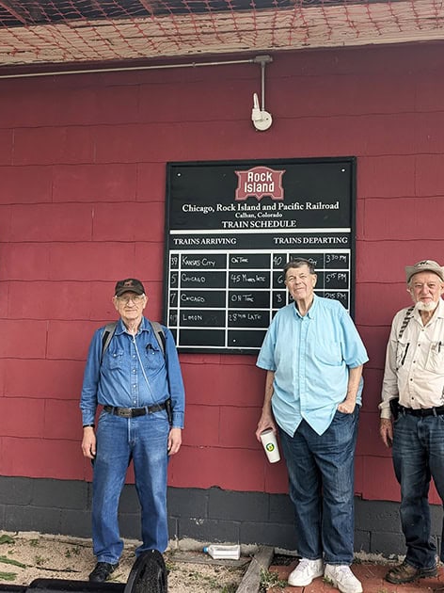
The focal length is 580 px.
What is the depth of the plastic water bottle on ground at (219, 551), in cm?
330.7
